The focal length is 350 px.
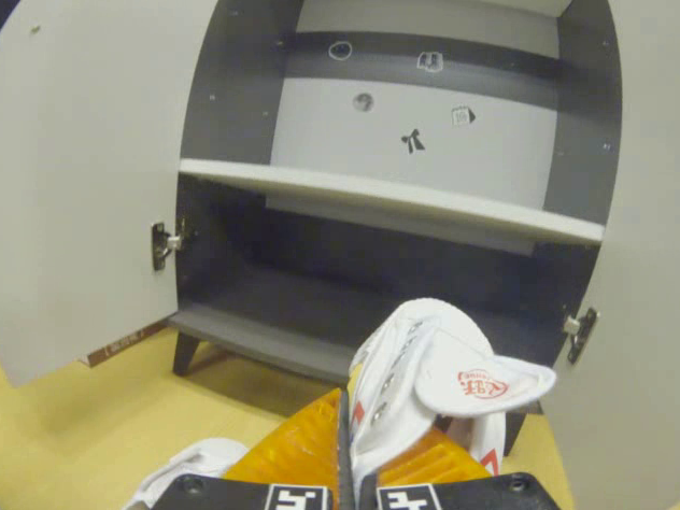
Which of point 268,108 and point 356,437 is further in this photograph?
point 268,108

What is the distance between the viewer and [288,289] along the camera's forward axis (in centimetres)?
51.8

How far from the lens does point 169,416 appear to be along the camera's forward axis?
1.149 feet

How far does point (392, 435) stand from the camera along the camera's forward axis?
0.10 metres

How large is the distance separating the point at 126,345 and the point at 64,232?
0.32m

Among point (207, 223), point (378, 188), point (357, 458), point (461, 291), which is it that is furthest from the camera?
point (461, 291)

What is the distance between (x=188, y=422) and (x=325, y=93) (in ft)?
2.04

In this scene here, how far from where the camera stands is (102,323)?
0.29 metres

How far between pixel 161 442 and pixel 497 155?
666mm

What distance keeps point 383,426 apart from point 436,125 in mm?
540

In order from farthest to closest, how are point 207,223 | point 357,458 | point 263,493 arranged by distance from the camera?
point 207,223
point 357,458
point 263,493

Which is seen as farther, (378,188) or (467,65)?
(467,65)

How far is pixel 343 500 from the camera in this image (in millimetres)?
67

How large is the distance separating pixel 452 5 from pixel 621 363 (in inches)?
26.24

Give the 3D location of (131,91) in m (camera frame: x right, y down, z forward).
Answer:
(-0.208, -0.183, 0.258)

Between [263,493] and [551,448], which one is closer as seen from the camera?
[263,493]

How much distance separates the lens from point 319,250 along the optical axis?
1.999 feet

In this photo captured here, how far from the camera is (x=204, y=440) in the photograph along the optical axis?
0.943 ft

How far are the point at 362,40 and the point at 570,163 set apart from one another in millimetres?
430

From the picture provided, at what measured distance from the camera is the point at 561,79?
41.1 centimetres

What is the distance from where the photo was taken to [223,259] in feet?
1.67

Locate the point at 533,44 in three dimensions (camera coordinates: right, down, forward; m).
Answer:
(0.333, -0.421, 0.422)

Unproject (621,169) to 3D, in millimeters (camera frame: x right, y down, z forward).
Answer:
(244, -86, 216)
